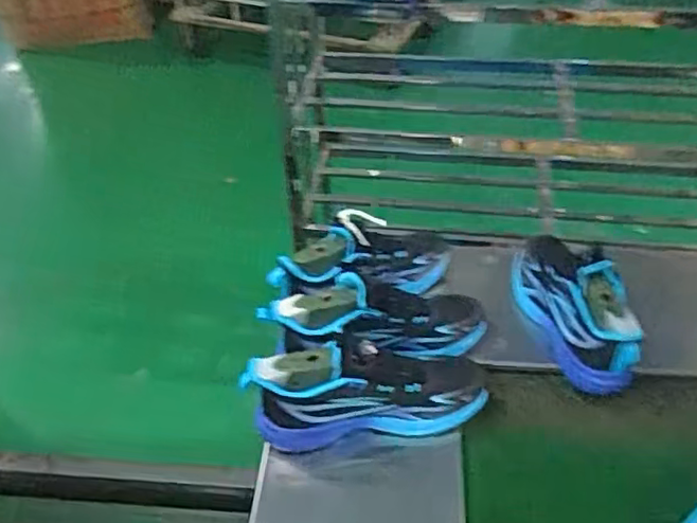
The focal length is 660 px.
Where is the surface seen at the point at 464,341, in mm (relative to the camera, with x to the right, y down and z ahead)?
(158, 109, 893)

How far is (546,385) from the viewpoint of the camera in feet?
2.992

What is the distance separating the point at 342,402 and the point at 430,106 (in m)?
0.704

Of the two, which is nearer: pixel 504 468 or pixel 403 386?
pixel 403 386

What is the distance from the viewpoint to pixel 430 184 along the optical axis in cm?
146.6

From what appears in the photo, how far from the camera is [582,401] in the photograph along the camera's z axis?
0.896m

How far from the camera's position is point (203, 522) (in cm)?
128.4

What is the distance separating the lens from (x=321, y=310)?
0.835 meters

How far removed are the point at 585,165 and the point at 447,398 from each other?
0.882 meters

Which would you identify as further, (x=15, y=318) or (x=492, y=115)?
(x=15, y=318)

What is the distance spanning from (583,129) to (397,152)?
443mm

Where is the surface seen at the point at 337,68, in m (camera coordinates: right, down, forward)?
(-0.023, -0.405, 1.372)

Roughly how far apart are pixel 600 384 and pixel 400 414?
0.870 feet

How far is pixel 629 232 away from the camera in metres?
1.374

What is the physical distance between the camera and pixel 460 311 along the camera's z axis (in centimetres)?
91.1

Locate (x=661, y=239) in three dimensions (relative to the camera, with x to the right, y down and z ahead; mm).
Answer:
(662, -46, 1387)

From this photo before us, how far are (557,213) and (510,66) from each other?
0.322 metres

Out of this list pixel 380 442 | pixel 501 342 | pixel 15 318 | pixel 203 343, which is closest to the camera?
pixel 380 442

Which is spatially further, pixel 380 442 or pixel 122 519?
pixel 122 519

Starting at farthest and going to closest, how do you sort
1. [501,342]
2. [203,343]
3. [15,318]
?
[15,318], [203,343], [501,342]

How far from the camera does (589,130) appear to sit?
1.227 metres

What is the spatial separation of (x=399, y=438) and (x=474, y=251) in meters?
0.365

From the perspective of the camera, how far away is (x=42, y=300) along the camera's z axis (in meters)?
2.564
